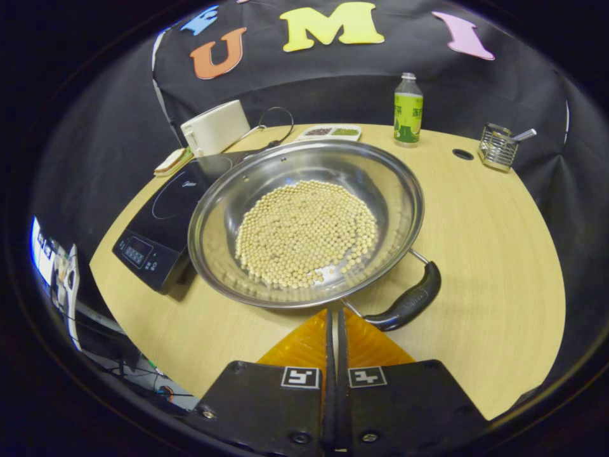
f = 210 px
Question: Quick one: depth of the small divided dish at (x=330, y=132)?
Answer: About 49.4 centimetres

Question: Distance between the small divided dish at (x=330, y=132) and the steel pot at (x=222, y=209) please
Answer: About 38.9 centimetres

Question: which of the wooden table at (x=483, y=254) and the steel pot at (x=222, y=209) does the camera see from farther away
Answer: The steel pot

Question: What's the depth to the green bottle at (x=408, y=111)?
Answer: About 32.2 centimetres

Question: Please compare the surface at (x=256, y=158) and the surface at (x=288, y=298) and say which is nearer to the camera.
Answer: The surface at (x=288, y=298)

